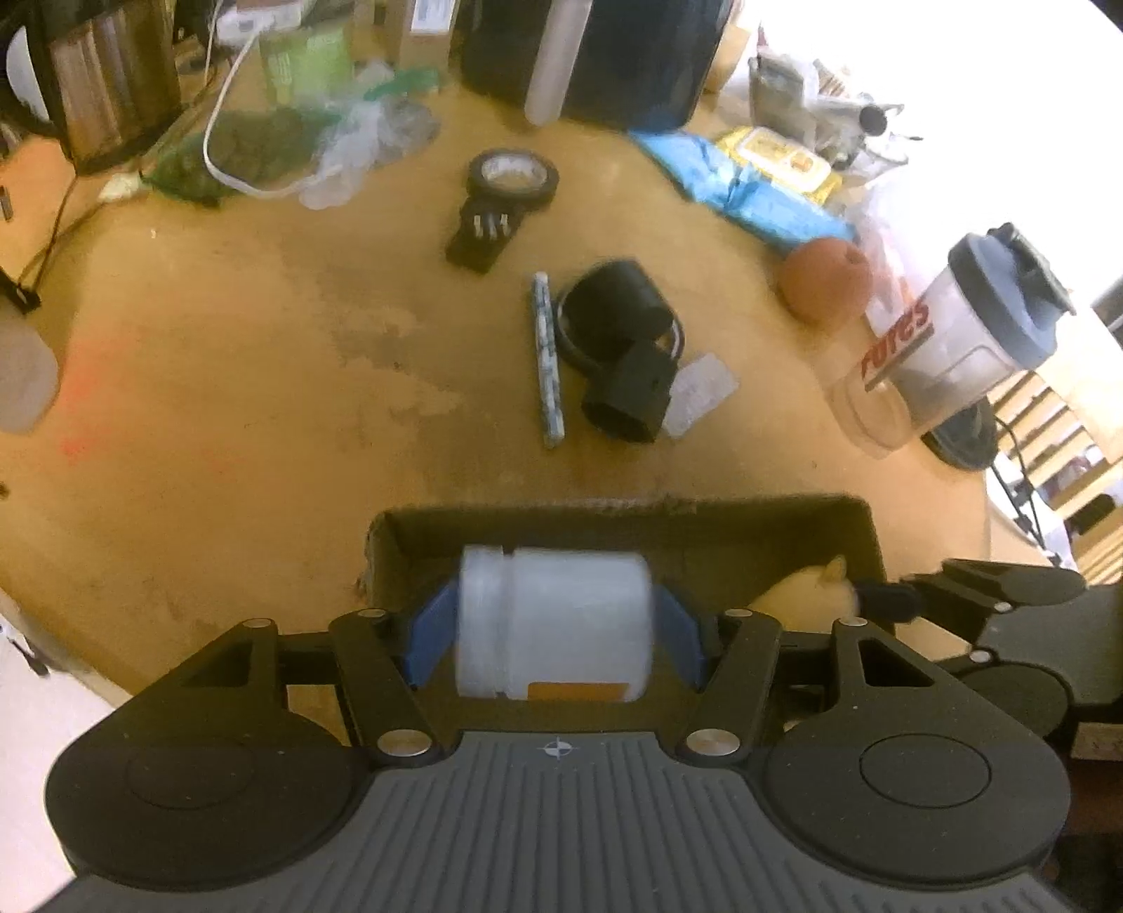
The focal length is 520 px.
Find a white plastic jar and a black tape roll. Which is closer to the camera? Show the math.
White plastic jar: pixel (547, 626), depth ≈ 12.6 cm
Black tape roll: pixel (516, 175), depth ≈ 37.9 cm
Depths: 12.6 < 37.9
Answer: white plastic jar
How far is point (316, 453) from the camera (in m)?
0.27
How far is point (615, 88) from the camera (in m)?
0.40
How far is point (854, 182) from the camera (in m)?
0.45
